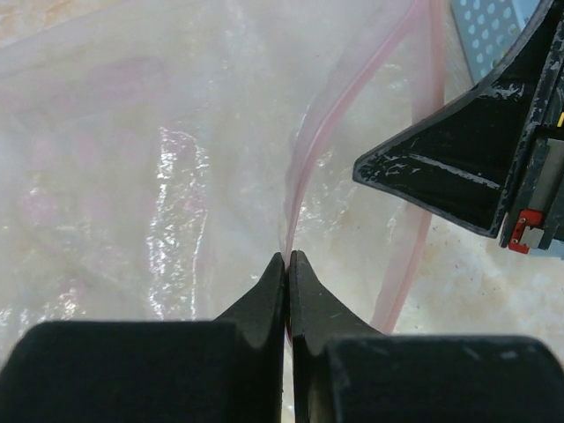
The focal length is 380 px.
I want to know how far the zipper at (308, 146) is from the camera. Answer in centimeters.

About 35.4 centimeters

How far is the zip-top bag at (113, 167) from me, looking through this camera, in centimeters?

About 33.4 centimeters

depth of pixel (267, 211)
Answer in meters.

About 0.343 meters

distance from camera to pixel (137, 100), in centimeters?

About 34.3 centimeters

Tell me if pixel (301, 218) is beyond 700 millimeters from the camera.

No

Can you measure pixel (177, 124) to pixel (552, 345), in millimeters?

About 409 millimeters

